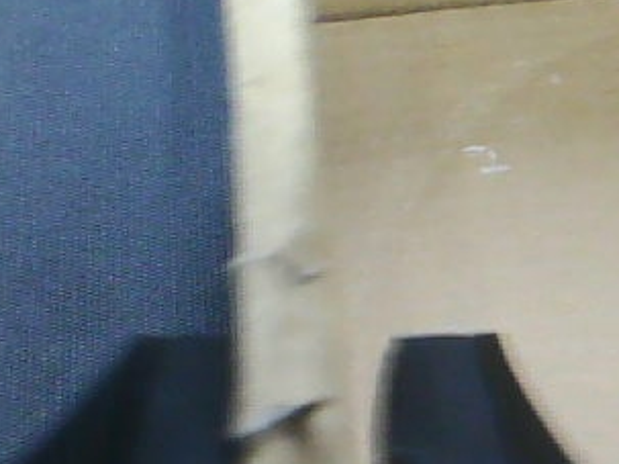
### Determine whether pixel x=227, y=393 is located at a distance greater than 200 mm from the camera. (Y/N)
N.

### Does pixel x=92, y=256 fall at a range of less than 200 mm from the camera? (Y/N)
N.

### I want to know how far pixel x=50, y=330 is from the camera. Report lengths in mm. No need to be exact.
~320 mm.

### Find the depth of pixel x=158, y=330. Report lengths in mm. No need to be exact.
~312 mm.

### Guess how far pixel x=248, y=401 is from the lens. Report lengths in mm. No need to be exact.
~91 mm.

